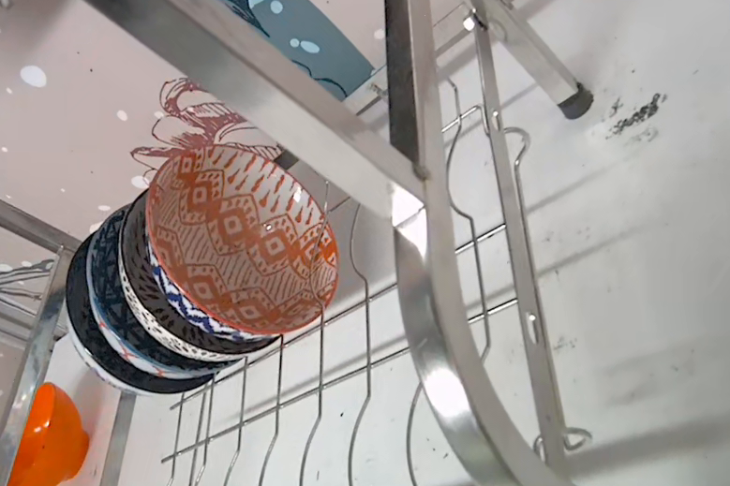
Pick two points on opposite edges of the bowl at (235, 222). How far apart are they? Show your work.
Real size ~ 11.0 cm
Edges: (149, 241), (335, 241)
Size in pixels = 335 - 149 = 186 px
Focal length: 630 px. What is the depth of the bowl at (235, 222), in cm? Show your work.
Distance = focal length * real size / size in pixels = 630 * 11.0 / 186 = 37.3 cm
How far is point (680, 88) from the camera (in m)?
0.300
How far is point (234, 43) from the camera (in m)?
0.133
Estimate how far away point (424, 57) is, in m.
0.207
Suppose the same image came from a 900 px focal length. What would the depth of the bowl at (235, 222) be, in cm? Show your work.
Distance = focal length * real size / size in pixels = 900 * 11.0 / 186 = 53.2 cm
